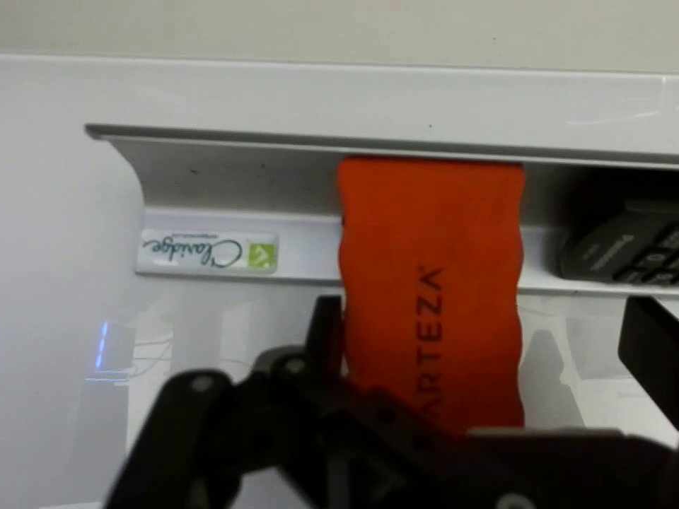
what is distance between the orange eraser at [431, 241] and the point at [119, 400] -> 0.130 m.
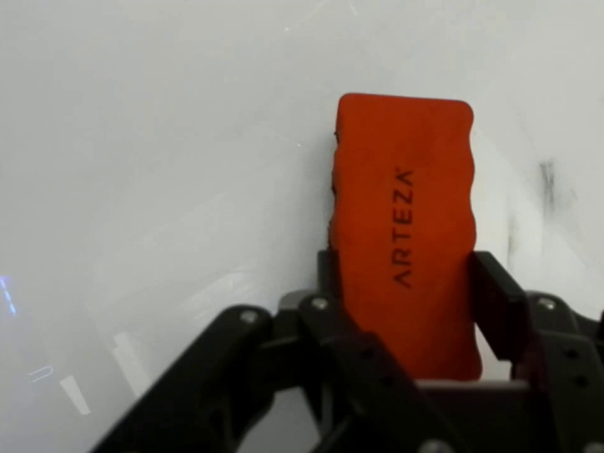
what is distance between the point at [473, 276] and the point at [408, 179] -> 0.041 m.
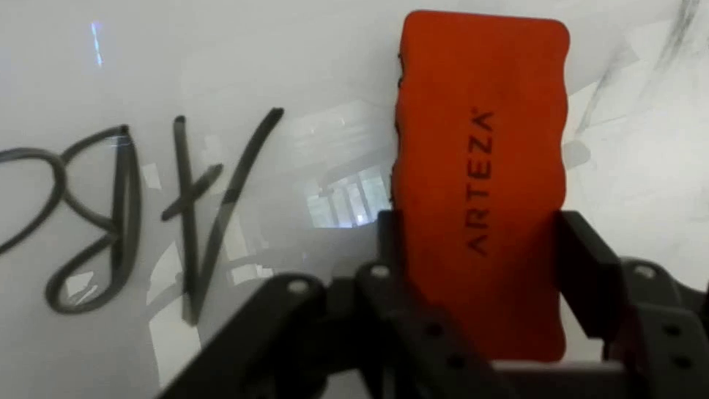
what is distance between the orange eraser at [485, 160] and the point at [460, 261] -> 0.032 m.
